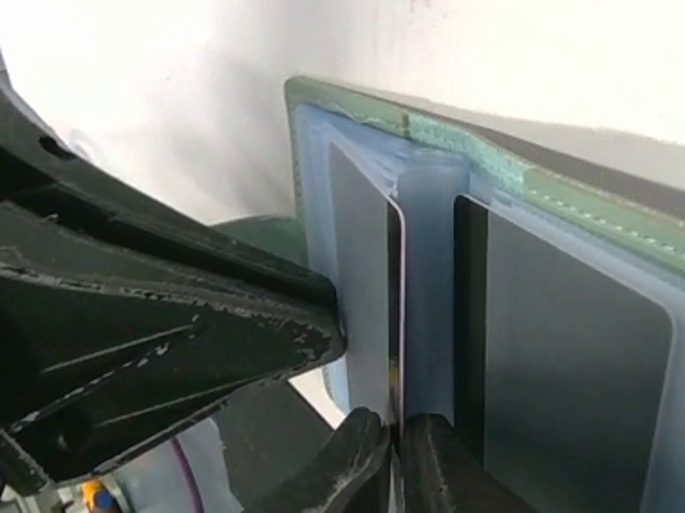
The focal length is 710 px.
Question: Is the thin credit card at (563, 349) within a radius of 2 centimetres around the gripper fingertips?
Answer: no

